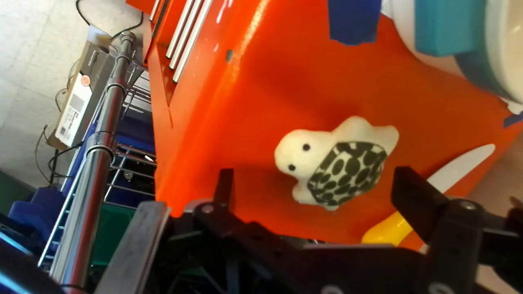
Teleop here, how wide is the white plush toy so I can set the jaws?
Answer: 2.6in
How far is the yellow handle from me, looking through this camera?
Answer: 9.2in
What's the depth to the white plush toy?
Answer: 6.7in
